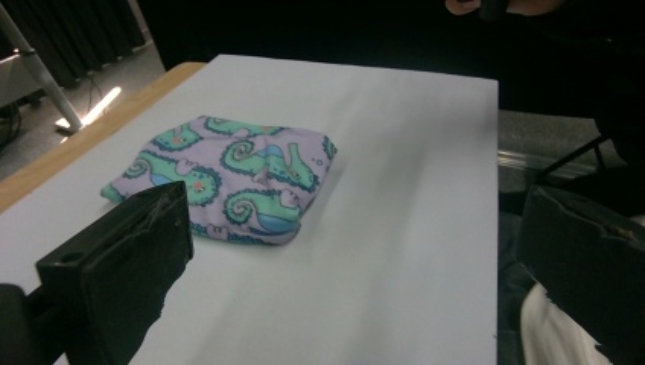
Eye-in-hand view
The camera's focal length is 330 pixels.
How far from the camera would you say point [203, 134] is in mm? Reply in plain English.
401 millimetres from the camera.
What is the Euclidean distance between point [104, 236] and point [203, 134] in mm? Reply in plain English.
That's roughly 362 millimetres.
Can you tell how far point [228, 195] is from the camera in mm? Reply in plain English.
312 millimetres.
